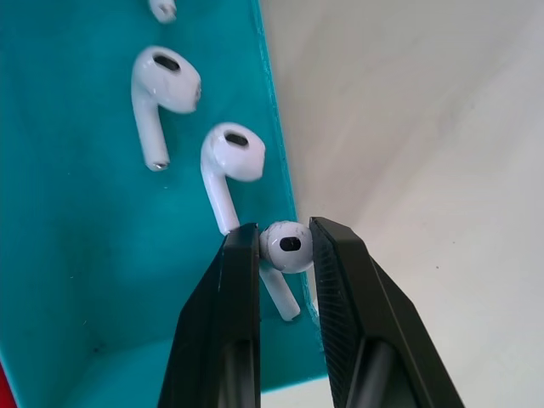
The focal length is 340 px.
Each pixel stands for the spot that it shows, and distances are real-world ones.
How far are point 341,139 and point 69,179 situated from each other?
0.105 m

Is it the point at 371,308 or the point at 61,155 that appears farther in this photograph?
the point at 61,155

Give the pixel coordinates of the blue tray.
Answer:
(77, 256)

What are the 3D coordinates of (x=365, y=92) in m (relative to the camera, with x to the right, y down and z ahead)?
(0.039, -0.044, 0.134)

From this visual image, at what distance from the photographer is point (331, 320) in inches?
2.87

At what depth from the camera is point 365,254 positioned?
2.89 inches

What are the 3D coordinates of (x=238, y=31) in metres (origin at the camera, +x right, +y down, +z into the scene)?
(-0.010, -0.061, 0.119)

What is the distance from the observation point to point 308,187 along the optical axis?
138 mm

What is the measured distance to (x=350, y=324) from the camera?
63 mm

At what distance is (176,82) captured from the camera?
4.19 inches

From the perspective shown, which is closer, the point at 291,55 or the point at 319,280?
the point at 319,280

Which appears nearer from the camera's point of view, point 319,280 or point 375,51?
point 319,280

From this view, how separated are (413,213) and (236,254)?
102 millimetres

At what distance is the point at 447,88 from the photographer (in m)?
0.138

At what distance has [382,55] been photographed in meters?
0.132

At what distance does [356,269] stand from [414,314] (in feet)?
0.044

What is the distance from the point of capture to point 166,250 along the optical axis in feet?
0.430

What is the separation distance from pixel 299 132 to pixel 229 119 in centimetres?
2.8
